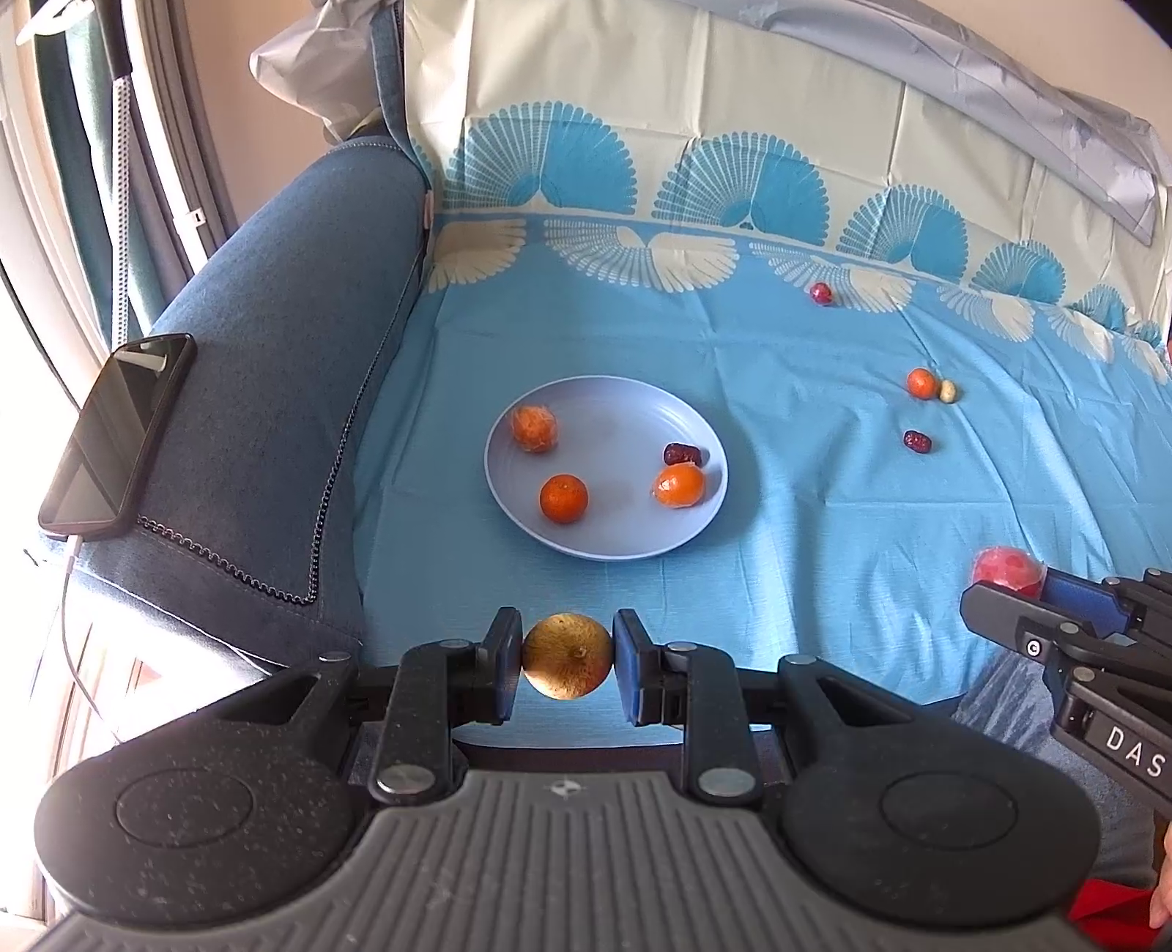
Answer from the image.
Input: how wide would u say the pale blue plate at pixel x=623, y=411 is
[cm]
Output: 20.1cm.
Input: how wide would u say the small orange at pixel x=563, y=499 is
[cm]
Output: 3.7cm.
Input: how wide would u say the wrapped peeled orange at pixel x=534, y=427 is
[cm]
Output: 4.1cm.
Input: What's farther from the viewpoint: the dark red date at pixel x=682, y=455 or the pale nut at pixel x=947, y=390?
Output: The pale nut.
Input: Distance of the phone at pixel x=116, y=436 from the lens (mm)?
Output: 245mm.
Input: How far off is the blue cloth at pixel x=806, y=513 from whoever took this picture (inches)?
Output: 17.0in.
